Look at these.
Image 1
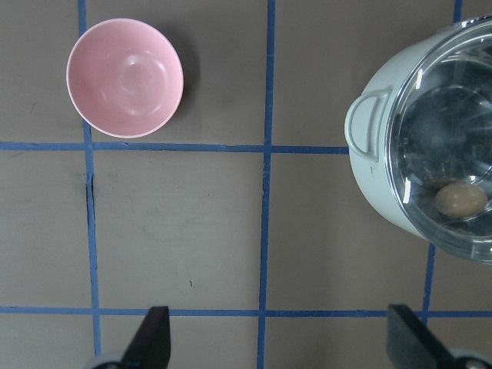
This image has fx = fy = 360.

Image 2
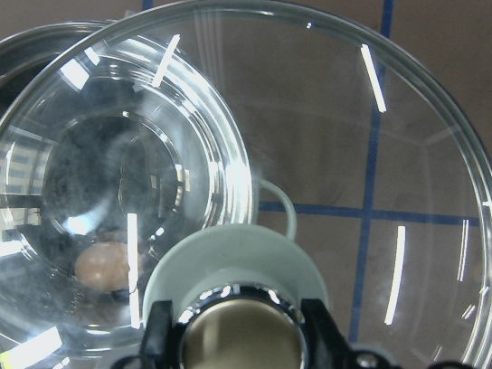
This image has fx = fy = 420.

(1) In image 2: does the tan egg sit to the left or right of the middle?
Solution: left
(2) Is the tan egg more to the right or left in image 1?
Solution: right
